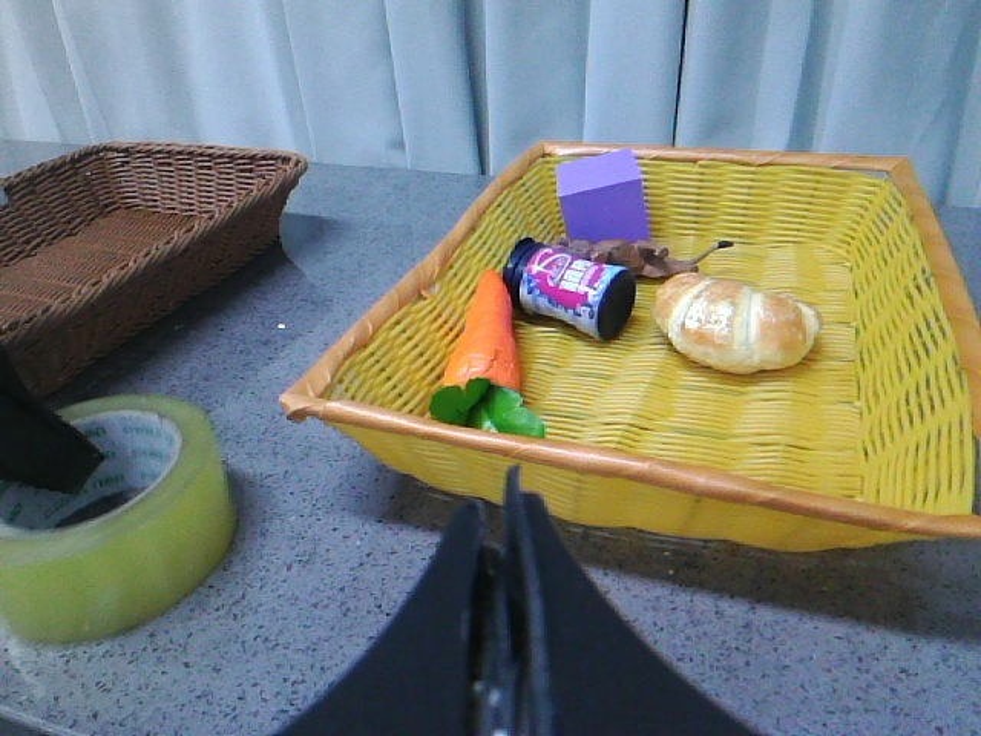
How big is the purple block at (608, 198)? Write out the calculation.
True size: about 5.8 cm
Edge pixels: (561, 206), (643, 193)
Apparent size = sqrt((643 - 561)^2 + (206 - 193)^2) = 83 px
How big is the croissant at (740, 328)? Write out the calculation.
True size: about 9.0 cm
Edge pixels: (655, 302), (808, 349)
Apparent size = sqrt((808 - 655)^2 + (349 - 302)^2) = 160 px
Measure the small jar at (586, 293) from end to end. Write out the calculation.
True size: about 8.8 cm
Edge pixels: (506, 264), (631, 310)
Apparent size = sqrt((631 - 506)^2 + (310 - 264)^2) = 133 px
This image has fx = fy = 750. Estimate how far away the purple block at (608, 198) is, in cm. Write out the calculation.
Depth = focal length * true size / apparent size = 750 * 5.8 / 83 = 52.4 cm
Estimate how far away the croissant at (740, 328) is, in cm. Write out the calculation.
Depth = focal length * true size / apparent size = 750 * 9.0 / 160 = 42.2 cm
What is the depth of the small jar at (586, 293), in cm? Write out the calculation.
Depth = focal length * true size / apparent size = 750 * 8.8 / 133 = 49.6 cm
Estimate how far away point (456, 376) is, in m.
0.39
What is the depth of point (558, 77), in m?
0.73
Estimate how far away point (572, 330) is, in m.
0.50
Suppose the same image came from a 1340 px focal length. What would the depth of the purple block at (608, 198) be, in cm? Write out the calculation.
Depth = focal length * true size / apparent size = 1340 * 5.8 / 83 = 93.6 cm
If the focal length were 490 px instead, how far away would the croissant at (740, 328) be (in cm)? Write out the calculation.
Depth = focal length * true size / apparent size = 490 * 9.0 / 160 = 27.6 cm
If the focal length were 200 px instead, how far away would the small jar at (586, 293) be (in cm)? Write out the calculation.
Depth = focal length * true size / apparent size = 200 * 8.8 / 133 = 13.2 cm
